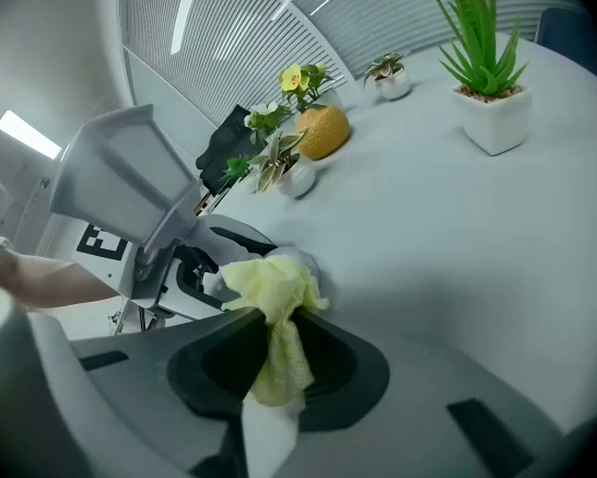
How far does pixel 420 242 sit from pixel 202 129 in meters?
1.868

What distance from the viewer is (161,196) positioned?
0.192 feet

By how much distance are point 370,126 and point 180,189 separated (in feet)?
0.907

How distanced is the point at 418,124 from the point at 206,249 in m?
0.266

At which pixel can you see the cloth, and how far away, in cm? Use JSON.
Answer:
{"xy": [271, 284], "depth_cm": 10.1}

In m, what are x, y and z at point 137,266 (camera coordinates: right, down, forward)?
(-0.148, 0.029, 0.113)

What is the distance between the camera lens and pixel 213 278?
262 millimetres

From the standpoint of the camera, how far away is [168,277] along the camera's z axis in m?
0.125

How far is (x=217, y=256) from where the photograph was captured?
0.103 metres

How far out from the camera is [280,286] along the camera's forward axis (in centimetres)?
10.2

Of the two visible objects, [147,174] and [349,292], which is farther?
[349,292]

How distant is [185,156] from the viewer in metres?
2.056

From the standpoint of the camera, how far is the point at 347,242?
0.144 metres

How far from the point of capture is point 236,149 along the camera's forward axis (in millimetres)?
932

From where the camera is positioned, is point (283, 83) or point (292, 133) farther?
point (283, 83)

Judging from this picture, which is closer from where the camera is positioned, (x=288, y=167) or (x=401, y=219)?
(x=401, y=219)

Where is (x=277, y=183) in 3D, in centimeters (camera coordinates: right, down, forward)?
(-2.4, -6.6, 18.6)

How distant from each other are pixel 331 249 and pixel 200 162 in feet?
5.934
